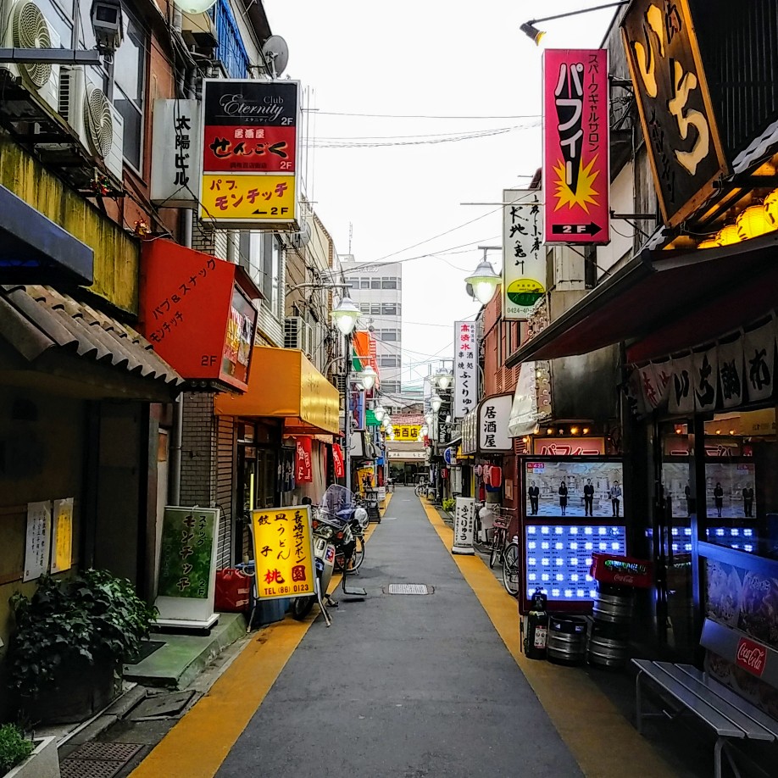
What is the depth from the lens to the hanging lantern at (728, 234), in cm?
584.8
